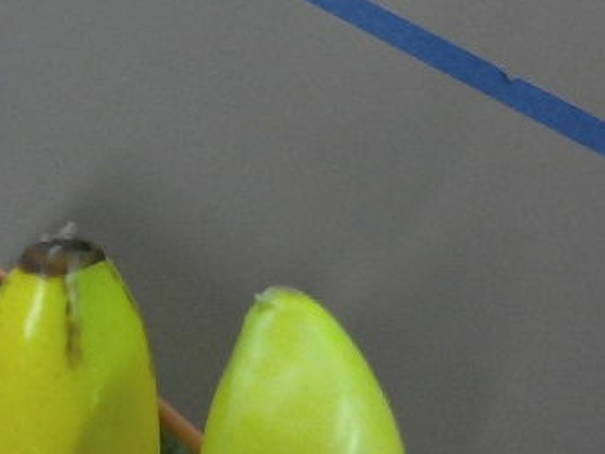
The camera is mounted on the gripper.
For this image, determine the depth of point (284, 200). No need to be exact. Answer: 271 mm
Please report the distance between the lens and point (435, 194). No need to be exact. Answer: 266 mm
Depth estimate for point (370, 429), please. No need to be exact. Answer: 147 mm
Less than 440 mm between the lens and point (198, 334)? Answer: yes
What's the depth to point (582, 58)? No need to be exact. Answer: 269 mm
